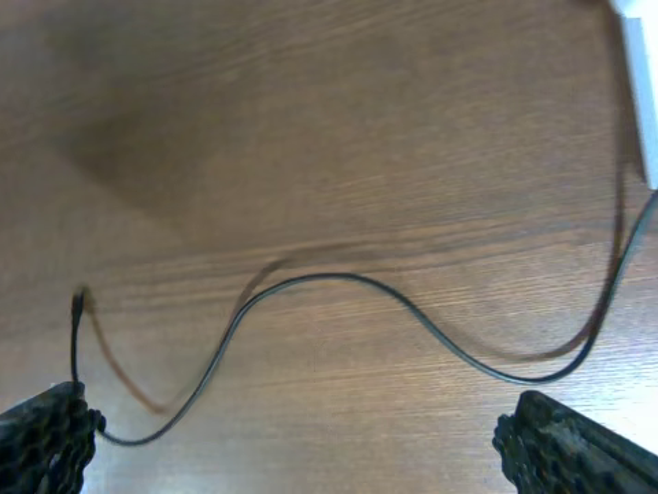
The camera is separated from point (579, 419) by 7.8 cm.
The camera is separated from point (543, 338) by 30.5 cm.
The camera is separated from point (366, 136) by 32.3 cm.
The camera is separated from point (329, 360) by 33.2 cm.
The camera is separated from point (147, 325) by 35.9 cm.
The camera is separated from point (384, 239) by 32.2 cm.
